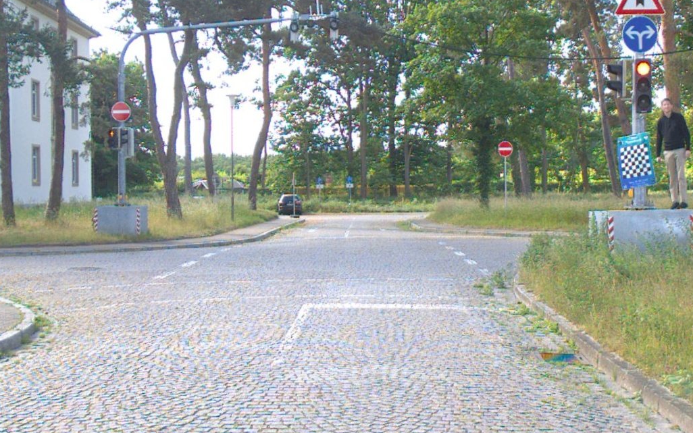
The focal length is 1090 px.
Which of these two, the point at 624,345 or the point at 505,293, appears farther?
the point at 505,293

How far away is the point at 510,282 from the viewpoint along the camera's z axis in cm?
1813

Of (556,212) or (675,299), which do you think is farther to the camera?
(556,212)

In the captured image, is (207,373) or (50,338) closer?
(207,373)

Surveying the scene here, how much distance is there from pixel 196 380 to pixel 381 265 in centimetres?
1363

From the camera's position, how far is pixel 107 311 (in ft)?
51.0

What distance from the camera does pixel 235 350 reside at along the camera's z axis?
1053cm

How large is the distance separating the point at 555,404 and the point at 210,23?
3131 cm

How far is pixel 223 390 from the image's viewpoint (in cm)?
843

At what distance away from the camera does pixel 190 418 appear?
7.36 meters

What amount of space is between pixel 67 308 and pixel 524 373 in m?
8.99

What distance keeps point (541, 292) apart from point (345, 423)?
7.93 meters

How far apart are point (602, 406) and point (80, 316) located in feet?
29.2

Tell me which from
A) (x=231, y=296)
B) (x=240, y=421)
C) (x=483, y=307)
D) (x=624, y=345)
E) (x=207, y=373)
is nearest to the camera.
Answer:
(x=240, y=421)

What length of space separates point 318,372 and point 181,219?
3335 centimetres

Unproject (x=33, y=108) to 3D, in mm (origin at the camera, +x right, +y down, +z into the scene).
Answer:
(-17930, -5919, 63039)

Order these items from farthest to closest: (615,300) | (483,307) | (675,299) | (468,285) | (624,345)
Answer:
(468,285) → (483,307) → (615,300) → (675,299) → (624,345)

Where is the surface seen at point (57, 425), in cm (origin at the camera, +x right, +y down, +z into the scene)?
(-194, 134, 742)

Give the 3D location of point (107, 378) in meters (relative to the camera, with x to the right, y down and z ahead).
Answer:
(-2.01, 1.30, 9.26)

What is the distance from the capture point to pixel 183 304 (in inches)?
611

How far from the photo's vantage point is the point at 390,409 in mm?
7732

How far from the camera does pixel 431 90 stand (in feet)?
159

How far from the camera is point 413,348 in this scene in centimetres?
1077
